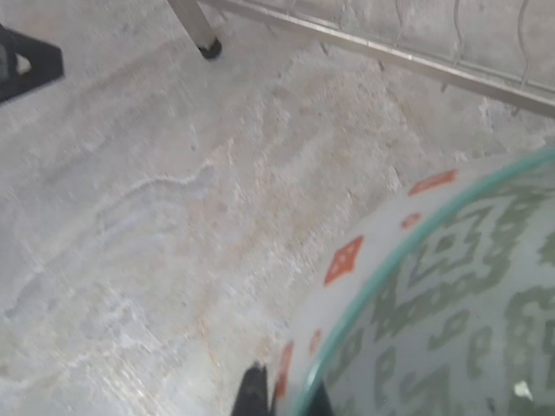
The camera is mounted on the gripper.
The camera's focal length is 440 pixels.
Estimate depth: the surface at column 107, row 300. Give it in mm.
295 millimetres
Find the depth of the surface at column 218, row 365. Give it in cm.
27.1 centimetres
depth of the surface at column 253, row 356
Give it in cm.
26.7 centimetres
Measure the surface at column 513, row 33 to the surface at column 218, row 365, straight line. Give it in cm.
26.5 centimetres
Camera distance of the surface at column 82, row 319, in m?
0.296 metres
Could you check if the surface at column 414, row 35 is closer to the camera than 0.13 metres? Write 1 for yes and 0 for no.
0
